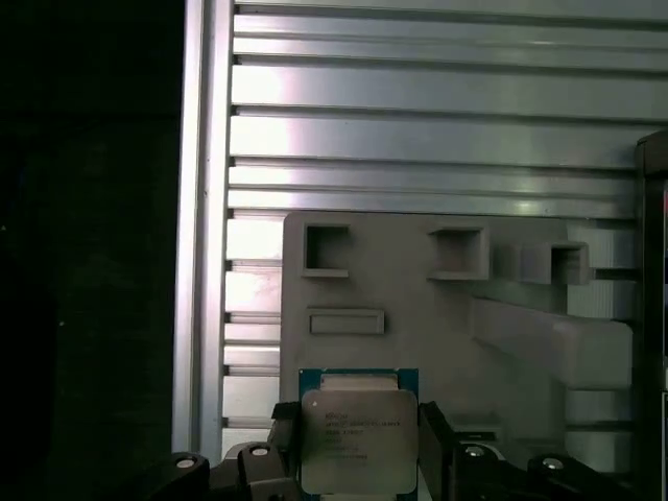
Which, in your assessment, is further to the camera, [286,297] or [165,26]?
[165,26]

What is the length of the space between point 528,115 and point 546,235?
9.6 centimetres

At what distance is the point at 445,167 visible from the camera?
1.059 feet

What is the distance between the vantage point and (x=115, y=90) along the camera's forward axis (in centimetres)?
113.4

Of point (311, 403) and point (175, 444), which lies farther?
point (175, 444)

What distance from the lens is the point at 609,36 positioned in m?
0.33

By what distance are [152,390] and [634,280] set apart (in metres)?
1.13

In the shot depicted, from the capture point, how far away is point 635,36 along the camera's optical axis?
32.7cm

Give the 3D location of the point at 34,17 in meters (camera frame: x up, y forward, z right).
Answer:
(0.657, 1.135, -0.822)

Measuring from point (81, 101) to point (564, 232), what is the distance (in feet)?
4.13

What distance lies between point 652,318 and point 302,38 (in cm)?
34.1

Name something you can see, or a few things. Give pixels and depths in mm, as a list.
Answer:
- cpu [358, 437]: 149 mm
- grey moulded fixture [438, 312]: 312 mm

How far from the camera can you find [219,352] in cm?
31.5

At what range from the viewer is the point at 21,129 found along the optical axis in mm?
1122

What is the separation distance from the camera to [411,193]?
32.2cm

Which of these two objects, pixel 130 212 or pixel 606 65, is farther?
pixel 130 212

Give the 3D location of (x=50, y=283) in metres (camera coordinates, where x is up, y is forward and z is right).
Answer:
(-0.078, 1.120, -0.768)

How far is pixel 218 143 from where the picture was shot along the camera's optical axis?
31.8cm
